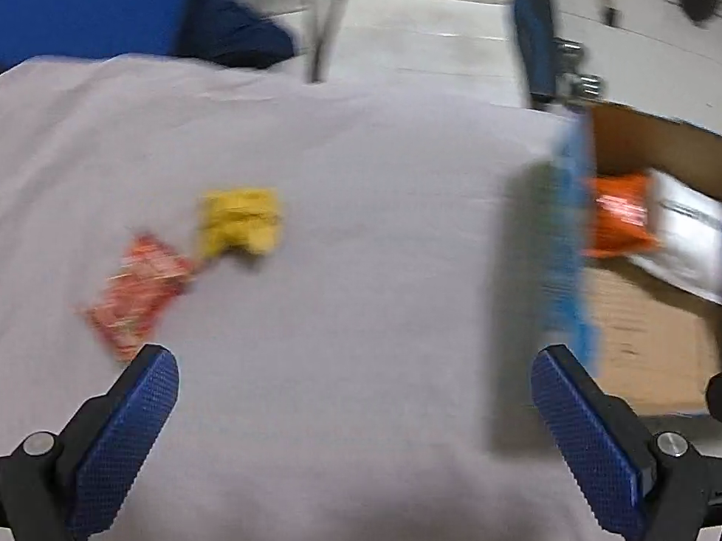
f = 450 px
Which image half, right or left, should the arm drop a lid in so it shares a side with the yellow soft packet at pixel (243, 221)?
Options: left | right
left
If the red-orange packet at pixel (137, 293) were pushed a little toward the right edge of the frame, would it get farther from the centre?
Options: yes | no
no
